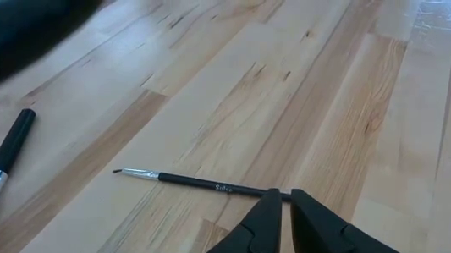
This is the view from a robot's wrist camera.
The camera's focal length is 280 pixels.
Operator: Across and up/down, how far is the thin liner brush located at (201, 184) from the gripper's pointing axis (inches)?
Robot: Shift 2.0 in left and 1.1 in down.
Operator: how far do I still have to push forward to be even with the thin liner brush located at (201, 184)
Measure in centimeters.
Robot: It's 7.3 cm.
